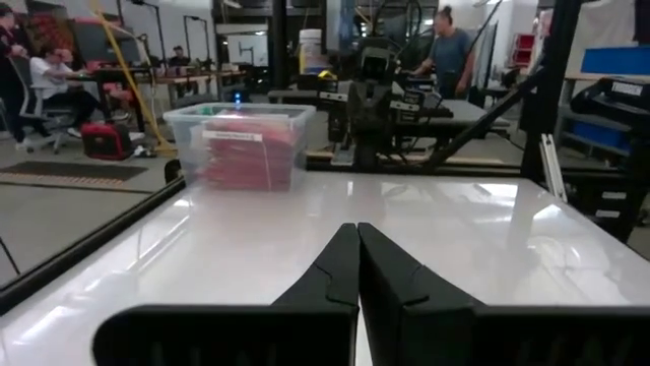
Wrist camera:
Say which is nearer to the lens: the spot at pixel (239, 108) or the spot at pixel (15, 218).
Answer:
The spot at pixel (239, 108).
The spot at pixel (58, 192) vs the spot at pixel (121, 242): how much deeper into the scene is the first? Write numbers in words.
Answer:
Two hundred twenty-eight centimetres.
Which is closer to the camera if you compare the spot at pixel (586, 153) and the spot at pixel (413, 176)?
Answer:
The spot at pixel (413, 176).
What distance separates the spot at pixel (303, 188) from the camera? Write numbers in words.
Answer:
Sixty-six centimetres.
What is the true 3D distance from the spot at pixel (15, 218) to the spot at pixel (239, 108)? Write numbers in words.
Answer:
Two hundred sixty-one centimetres.
